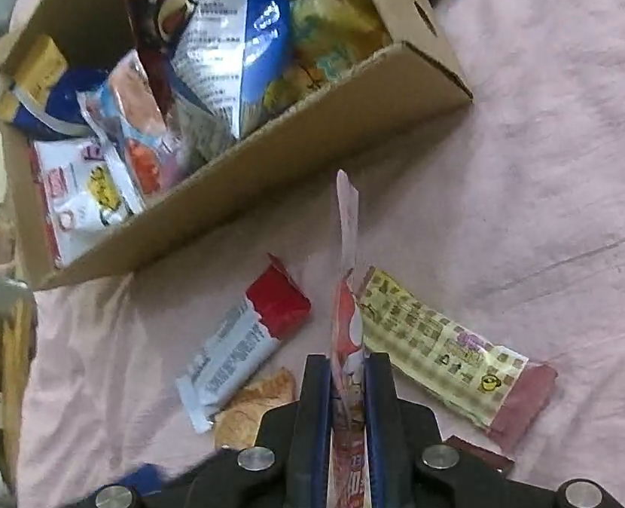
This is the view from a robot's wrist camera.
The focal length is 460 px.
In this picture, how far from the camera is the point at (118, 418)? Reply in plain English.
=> That's 298 mm.
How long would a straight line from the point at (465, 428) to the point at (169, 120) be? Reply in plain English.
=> ~213 mm
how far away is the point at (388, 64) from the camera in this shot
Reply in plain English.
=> 132 mm from the camera.
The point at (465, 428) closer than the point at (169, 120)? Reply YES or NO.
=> YES.
